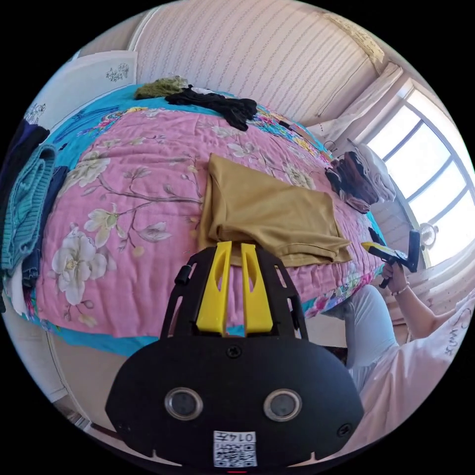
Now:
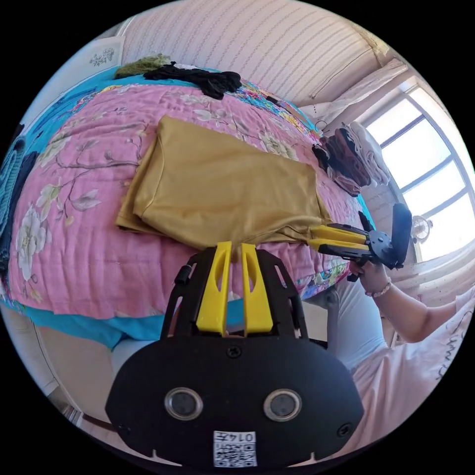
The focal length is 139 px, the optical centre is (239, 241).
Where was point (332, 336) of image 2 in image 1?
[350, 343]
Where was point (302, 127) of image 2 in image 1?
[313, 150]
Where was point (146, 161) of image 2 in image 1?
[209, 200]
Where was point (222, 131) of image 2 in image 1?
[256, 168]
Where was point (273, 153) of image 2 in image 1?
[296, 185]
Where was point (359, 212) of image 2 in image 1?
[369, 228]
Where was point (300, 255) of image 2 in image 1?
[325, 273]
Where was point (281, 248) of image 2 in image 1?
[312, 269]
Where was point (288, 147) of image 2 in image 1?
[306, 176]
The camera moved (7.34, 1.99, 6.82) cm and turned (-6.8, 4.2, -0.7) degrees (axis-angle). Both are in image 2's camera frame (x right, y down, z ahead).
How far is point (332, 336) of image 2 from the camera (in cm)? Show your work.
Same point in image 1: (350, 343)
Lens distortion: too large to triangulate
Estimated depth ≈ 31.0 cm
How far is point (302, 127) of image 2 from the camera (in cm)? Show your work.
Same point in image 1: (313, 150)
Lens distortion: too large to triangulate
Estimated depth ≈ 76.6 cm
